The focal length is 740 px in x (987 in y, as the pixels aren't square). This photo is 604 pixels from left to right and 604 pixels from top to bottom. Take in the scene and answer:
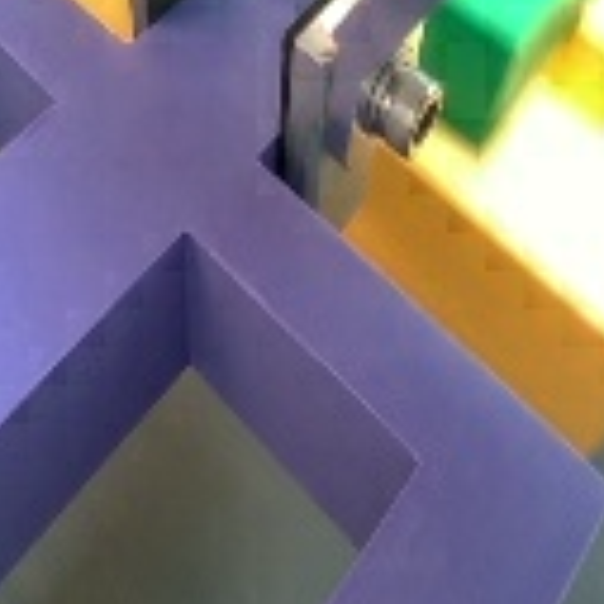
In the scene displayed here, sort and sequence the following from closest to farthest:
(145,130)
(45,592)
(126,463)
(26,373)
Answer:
(26,373) < (145,130) < (45,592) < (126,463)

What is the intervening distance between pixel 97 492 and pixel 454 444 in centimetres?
12.6

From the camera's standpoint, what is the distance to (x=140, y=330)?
0.408 ft

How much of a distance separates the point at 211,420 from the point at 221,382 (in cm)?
8.3

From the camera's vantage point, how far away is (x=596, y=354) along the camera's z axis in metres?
0.197

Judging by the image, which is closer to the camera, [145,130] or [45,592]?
[145,130]

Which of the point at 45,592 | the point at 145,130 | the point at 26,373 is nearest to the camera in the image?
the point at 26,373

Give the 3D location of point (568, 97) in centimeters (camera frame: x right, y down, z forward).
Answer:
(8.7, -5.1, 25.8)

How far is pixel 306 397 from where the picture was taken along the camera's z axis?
0.121 metres

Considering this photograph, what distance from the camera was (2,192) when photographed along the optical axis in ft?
0.398

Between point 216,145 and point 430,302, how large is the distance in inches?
4.34

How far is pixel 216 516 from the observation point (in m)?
0.207

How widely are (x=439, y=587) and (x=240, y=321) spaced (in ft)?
0.147

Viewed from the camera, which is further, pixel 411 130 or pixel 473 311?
pixel 473 311

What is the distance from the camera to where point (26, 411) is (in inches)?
4.20

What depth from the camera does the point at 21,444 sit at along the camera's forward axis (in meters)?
0.109

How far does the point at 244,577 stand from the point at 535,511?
111 mm

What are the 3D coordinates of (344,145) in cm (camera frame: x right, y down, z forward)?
(0.7, -2.0, 13.0)

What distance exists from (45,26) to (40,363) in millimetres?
60

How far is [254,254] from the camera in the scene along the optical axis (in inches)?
4.78

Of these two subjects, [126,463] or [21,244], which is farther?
[126,463]

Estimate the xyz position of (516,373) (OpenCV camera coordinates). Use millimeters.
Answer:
(59, 15, 217)

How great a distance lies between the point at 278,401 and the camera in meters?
0.128
